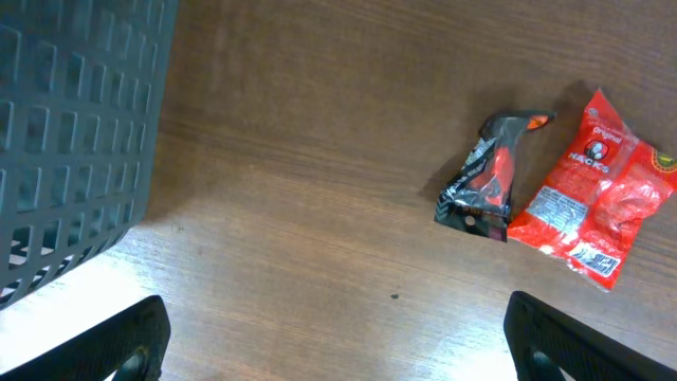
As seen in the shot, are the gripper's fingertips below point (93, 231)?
Yes.

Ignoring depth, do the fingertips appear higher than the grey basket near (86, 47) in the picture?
No.

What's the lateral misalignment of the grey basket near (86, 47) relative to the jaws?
For the grey basket near (86, 47): 0.167 meters left.

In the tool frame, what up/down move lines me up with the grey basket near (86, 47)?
Shift 0.059 meters up.

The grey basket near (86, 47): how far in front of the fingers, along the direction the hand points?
Approximately 0.173 meters.

